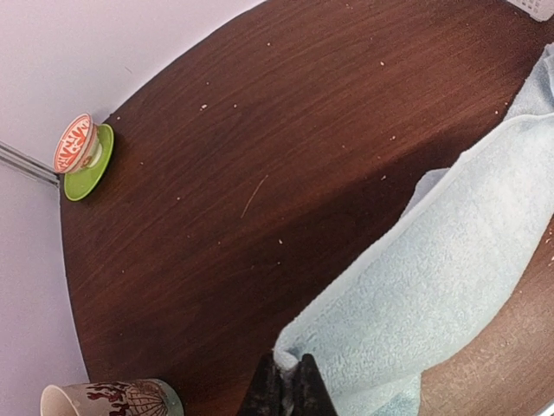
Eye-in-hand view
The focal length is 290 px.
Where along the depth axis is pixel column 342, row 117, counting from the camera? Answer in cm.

31.2 centimetres

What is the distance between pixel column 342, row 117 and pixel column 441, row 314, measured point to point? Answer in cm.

22.8 centimetres

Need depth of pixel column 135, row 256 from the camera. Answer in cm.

35.3 centimetres

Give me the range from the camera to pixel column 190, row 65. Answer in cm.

44.2 centimetres

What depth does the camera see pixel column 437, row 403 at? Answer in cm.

19.8 centimetres

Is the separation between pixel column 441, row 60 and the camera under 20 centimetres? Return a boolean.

False

